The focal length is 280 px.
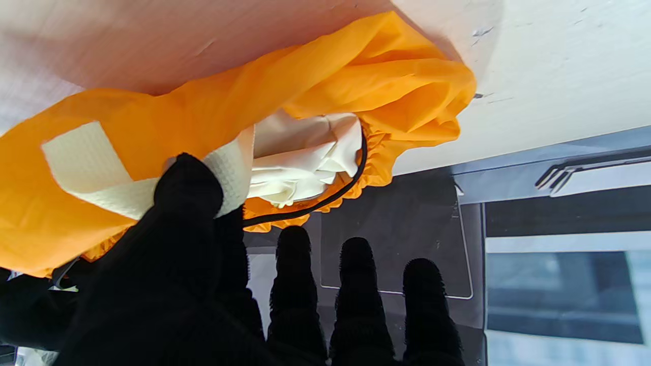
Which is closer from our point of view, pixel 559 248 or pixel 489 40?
pixel 489 40

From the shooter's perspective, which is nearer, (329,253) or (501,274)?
(501,274)

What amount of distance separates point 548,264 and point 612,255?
0.078 metres

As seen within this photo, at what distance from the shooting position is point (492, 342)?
47.0 cm

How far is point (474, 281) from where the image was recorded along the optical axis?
0.488 metres

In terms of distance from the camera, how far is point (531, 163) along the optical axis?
0.446 metres

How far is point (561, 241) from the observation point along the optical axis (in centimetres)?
43.1

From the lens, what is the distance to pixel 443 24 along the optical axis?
0.173 meters

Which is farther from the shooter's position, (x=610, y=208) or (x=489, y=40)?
(x=610, y=208)

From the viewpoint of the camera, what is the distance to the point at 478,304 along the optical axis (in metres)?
0.482

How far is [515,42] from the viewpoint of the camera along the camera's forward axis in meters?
0.194

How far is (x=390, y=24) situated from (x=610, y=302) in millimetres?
525

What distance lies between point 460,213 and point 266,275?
57.1 centimetres

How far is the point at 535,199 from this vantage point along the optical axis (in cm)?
45.0

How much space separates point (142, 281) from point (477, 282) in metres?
0.556

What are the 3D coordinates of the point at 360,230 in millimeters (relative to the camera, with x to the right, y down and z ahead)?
(108, 93, 635)

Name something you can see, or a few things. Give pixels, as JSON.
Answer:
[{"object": "cream webbing strap", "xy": [97, 172]}, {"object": "hem cord", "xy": [328, 201]}]

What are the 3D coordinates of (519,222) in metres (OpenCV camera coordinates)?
(0.345, 0.055, 0.461)
